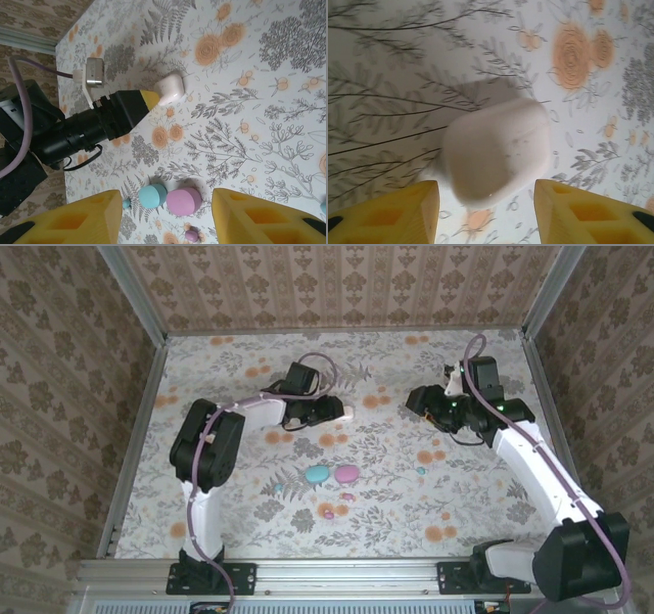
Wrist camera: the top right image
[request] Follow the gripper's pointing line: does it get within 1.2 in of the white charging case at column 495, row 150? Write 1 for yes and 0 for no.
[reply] 1
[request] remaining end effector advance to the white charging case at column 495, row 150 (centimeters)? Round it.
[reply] about 1 cm
